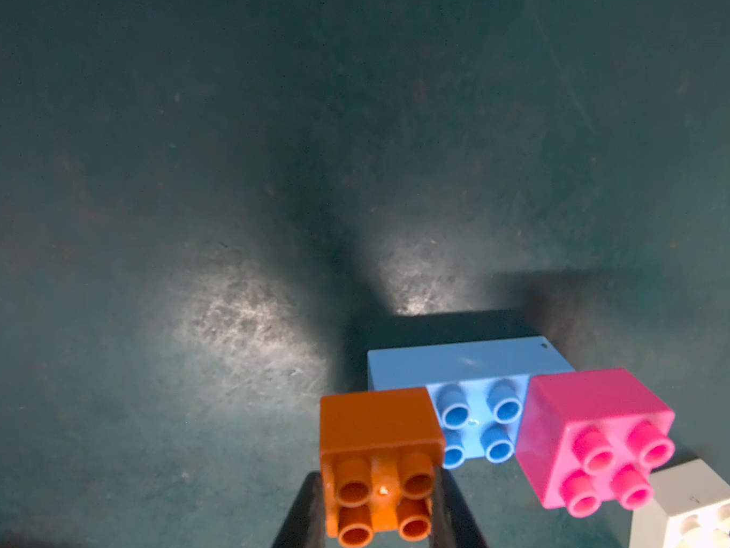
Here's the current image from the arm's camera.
<question>Direction check: does moving the pink brick seen at (594, 442) to the orange brick seen at (380, 440) mean going left or right in the image?</question>
<answer>left</answer>
<question>To get to the pink brick seen at (594, 442) in this view, which way must the blue brick seen at (473, 377) slide, left or right?</question>
<answer>right</answer>
<question>In the robot's view, is the orange brick seen at (380, 440) wider than 0.053 m? Reply YES or NO.</question>
<answer>NO</answer>
